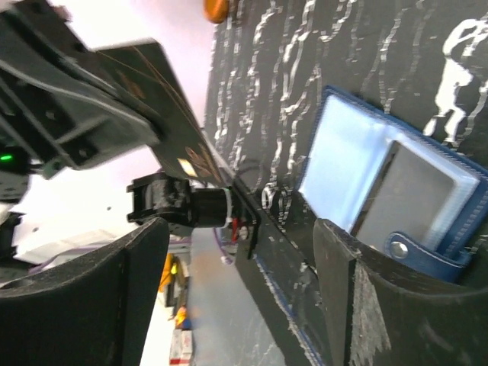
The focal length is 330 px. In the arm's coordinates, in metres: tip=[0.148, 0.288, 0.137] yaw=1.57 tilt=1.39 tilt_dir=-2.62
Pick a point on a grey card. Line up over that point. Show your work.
Grey card: at (403, 194)
Going straight down, the gripper lands at: (422, 225)
Offset right in the image ≈ -0.012 m
Offset up in the image ≈ 0.019 m
Image right, in the arm's axes = (cos(yaw), sin(yaw)) = (cos(1.57), sin(1.57)) = (0.001, 1.000)
Image up, in the arm's axes = (-sin(yaw), cos(yaw)) = (-1.000, 0.001)
Move = offset right × image right + offset up × image up = -0.012 × (0.001, 1.000) + 0.019 × (-1.000, 0.001) = (-0.019, -0.012) m
New position = tip + move = (0.148, 0.288) + (-0.019, -0.012) = (0.129, 0.276) m
Distance to move = √((-0.019)² + (-0.012)²) = 0.022 m
Lined up before moving (within 0.02 m)? 0.022 ≥ 0.02, so no
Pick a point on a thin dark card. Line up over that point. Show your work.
Thin dark card: at (161, 107)
Going straight down, the gripper lands at: (422, 225)
Offset right in the image ≈ -0.023 m
Offset up in the image ≈ 0.060 m
Image right, in the arm's axes = (cos(yaw), sin(yaw)) = (cos(1.57), sin(1.57)) = (0.001, 1.000)
Image up, in the arm's axes = (-sin(yaw), cos(yaw)) = (-1.000, 0.001)
Move = offset right × image right + offset up × image up = -0.023 × (0.001, 1.000) + 0.060 × (-1.000, 0.001) = (-0.060, -0.023) m
New position = tip + move = (0.148, 0.288) + (-0.060, -0.023) = (0.088, 0.265) m
Distance to move = √((-0.060)² + (-0.023)²) = 0.064 m
Lined up before moving (within 0.02 m)? 0.064 ≥ 0.02, so no
